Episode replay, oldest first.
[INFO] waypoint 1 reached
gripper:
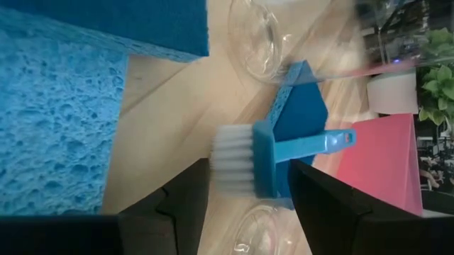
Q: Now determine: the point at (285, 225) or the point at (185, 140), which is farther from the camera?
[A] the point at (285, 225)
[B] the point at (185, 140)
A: [A]
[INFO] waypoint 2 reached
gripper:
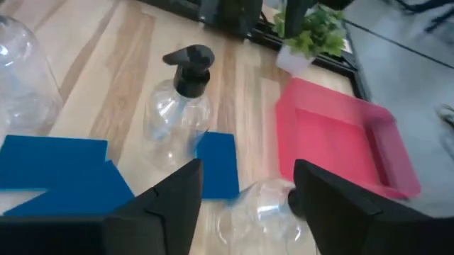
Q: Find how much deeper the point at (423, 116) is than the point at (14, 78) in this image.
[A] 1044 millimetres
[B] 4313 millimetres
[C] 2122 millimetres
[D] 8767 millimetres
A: [C]
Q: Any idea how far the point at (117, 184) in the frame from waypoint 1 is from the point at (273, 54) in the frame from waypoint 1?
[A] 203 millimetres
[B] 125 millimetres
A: [B]
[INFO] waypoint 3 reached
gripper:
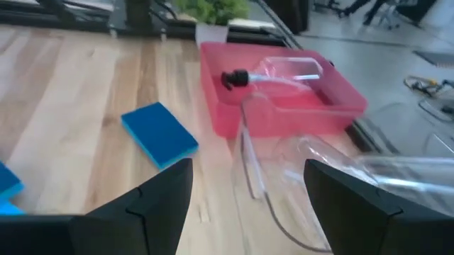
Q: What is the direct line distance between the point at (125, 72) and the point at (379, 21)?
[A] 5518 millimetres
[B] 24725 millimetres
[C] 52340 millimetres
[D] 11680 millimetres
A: [A]
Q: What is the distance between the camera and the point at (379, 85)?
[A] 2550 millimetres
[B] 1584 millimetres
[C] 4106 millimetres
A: [A]
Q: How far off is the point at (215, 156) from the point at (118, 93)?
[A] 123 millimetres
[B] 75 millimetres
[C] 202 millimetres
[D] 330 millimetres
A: [C]
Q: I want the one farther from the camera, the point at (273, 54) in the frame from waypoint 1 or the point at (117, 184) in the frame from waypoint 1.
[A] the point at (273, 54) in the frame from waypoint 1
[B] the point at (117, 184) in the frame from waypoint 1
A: [A]
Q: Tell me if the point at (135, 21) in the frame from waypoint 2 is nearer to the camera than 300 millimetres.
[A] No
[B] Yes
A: [A]
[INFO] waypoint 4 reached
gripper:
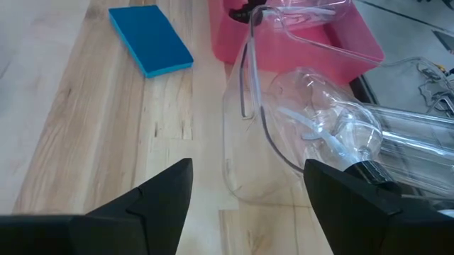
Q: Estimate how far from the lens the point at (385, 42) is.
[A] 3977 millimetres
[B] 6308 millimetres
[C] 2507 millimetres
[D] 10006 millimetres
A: [C]
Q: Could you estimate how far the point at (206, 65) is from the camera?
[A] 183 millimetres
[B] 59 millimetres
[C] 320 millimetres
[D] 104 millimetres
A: [C]
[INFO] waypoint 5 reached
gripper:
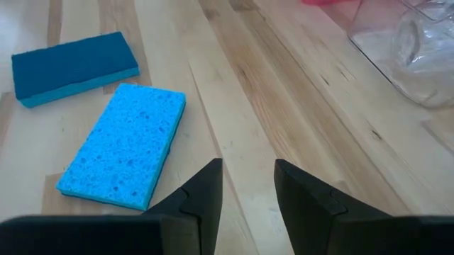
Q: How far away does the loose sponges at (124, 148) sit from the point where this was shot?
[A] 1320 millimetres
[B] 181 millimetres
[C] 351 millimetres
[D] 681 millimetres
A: [B]
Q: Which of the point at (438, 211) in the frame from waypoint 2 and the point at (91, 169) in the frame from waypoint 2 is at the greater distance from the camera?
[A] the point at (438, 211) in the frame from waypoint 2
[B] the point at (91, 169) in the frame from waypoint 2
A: [A]
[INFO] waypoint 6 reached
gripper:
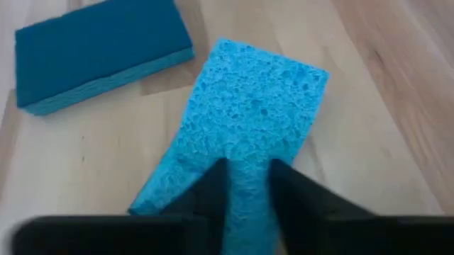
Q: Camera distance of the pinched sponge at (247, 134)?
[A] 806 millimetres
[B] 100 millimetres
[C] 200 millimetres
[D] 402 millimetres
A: [B]
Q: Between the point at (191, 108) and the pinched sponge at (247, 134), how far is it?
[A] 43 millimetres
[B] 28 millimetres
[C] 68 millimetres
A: [B]
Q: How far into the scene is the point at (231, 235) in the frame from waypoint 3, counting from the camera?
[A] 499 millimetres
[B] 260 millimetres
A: [B]
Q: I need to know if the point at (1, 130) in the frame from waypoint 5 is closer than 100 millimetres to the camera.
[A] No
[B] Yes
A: [A]
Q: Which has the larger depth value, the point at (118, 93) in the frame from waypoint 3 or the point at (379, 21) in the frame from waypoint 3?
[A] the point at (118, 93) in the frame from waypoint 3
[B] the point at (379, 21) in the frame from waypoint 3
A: [B]
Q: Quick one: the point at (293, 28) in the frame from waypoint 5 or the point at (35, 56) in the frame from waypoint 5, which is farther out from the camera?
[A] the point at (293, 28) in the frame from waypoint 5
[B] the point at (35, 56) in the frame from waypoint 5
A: [A]
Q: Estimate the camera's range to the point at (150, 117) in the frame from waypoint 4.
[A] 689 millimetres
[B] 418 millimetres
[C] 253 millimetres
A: [C]
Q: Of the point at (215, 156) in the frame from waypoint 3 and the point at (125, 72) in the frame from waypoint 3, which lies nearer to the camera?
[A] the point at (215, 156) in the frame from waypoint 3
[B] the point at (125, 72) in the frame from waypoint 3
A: [A]
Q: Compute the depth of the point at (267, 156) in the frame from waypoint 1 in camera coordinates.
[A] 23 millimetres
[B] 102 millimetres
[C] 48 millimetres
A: [B]
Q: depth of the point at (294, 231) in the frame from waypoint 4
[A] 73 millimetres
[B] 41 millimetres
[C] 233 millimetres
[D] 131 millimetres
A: [C]
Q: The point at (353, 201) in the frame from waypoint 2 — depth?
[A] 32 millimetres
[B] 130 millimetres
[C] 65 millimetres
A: [C]
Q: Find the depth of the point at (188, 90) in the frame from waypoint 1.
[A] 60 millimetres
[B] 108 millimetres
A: [B]
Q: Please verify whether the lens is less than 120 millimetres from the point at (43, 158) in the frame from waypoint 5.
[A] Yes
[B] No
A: [B]
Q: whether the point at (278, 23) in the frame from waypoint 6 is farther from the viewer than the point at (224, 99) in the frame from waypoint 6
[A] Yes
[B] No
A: [A]
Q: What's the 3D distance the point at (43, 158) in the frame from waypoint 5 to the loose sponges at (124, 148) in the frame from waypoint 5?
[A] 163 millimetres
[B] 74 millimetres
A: [B]
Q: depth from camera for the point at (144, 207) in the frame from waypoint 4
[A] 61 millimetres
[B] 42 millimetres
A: [A]
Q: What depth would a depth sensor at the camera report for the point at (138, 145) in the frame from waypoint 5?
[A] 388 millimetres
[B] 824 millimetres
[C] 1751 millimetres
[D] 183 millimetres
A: [D]
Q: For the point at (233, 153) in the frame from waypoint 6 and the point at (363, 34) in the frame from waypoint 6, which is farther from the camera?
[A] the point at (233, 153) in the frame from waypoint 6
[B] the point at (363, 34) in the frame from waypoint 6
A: [B]
